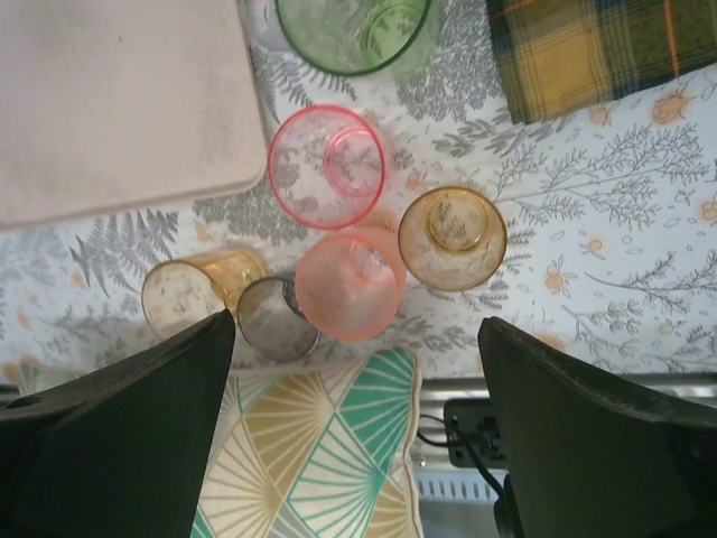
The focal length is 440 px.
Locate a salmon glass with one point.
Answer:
(350,284)

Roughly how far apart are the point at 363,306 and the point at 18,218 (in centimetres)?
43.5

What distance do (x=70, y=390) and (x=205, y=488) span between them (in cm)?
31.0

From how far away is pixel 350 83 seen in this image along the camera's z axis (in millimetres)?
364

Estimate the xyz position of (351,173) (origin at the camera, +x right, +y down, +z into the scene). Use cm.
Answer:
(-0.8, -8.2, 38.3)

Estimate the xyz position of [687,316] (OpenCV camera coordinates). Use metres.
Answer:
(0.258, 0.039, 0.344)

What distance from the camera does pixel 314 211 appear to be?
1.313 ft

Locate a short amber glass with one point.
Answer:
(450, 238)

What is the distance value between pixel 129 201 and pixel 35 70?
0.158 m

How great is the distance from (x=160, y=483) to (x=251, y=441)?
0.853ft

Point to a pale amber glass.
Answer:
(192, 294)

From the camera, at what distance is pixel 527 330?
0.381 metres

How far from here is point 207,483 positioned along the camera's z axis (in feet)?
1.129

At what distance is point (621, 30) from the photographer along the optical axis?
0.291 meters

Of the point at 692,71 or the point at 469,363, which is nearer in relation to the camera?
the point at 692,71

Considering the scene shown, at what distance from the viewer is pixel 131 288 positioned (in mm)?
485

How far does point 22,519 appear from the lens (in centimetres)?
6.2

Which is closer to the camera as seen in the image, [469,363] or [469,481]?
[469,363]

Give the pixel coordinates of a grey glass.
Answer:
[277,317]

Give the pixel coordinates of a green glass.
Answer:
(353, 27)

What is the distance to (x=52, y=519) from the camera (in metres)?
0.067
